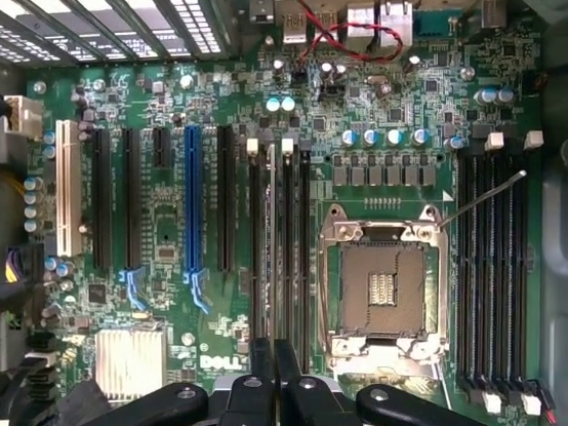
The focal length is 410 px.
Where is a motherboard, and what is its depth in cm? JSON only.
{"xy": [215, 204], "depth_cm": 25.9}
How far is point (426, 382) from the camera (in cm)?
24.5
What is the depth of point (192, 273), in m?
0.249
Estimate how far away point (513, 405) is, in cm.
22.5
